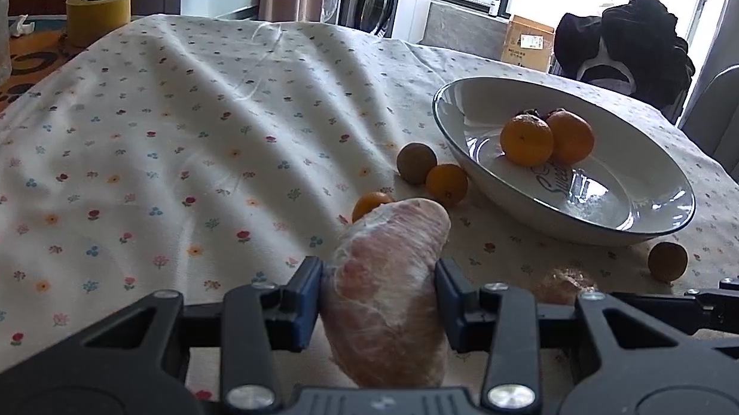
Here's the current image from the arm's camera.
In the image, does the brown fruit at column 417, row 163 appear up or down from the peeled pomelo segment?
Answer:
up
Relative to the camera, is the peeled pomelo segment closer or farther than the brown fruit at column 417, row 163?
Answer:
closer
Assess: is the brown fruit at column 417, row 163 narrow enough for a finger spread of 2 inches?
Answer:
yep
